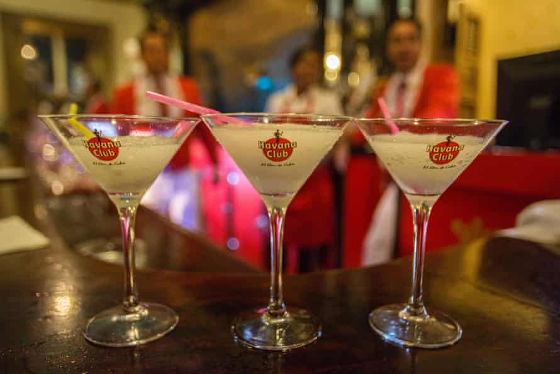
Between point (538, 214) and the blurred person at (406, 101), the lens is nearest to point (538, 214).
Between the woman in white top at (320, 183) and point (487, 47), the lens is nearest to the woman in white top at (320, 183).
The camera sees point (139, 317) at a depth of 94 cm.
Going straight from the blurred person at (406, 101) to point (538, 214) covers 115 cm.
